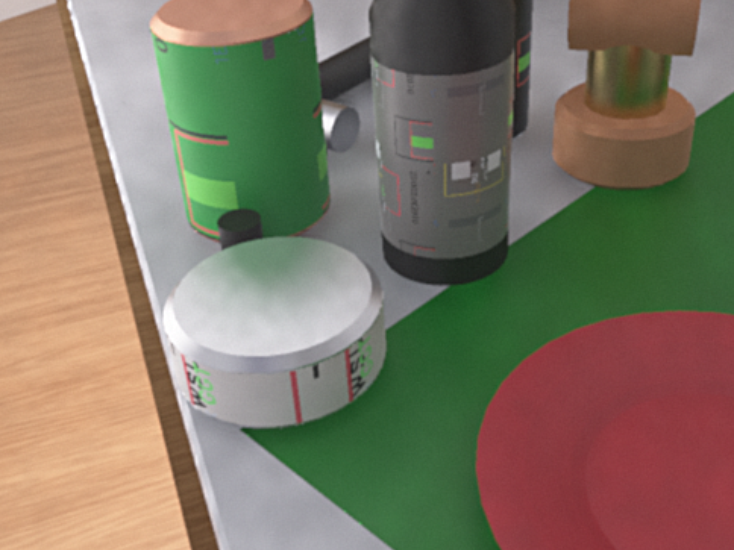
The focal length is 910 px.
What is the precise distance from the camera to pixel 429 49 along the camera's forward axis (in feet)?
1.136

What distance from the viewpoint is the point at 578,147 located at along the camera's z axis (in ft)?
1.525

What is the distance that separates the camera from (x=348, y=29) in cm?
68.5

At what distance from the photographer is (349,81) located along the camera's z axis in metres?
0.574

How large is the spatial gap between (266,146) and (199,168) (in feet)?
0.115

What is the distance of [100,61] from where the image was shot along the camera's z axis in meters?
0.660

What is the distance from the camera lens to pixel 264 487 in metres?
0.322

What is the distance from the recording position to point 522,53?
488 millimetres

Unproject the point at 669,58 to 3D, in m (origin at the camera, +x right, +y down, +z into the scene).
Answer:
(0.150, -0.108, 0.447)

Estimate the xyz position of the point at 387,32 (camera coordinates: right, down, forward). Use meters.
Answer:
(0.008, -0.095, 0.352)

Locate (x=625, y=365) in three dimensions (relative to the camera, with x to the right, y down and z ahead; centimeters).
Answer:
(9.7, 3.4, 34.5)

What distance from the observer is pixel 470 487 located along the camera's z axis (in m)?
0.316

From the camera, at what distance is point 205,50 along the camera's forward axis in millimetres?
384
